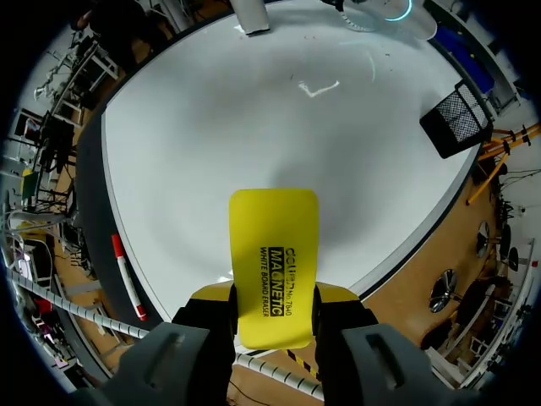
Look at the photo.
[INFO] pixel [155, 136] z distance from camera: 8.2 inches
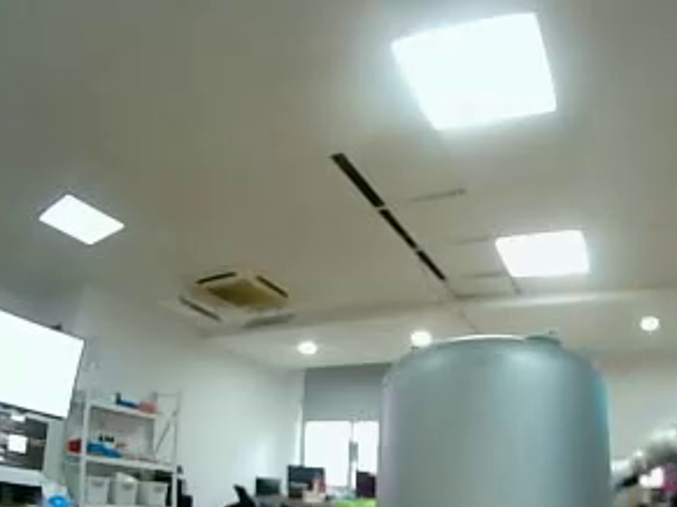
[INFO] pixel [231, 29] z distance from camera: 78.2 inches
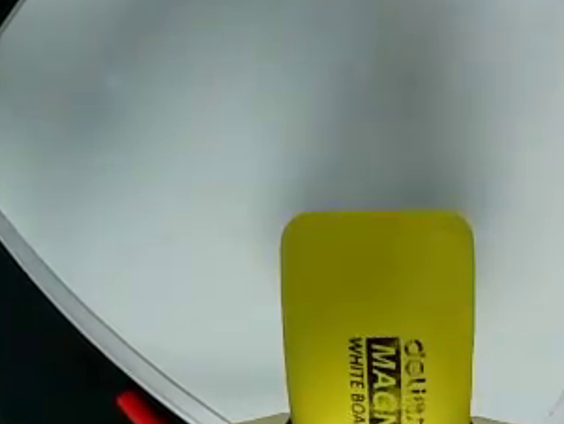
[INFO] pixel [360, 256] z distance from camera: 4.1 inches
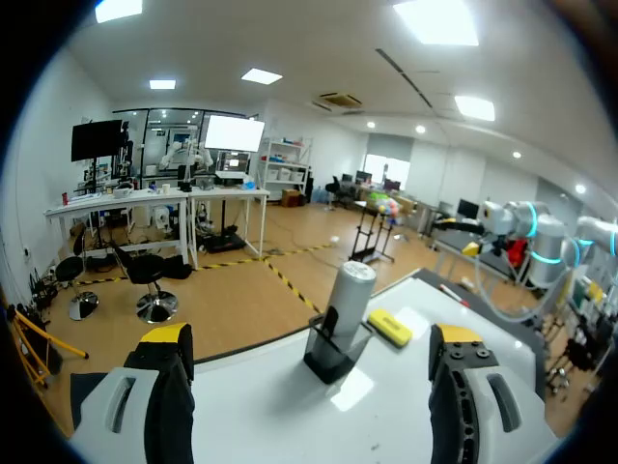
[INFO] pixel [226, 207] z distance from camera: 152.0 inches
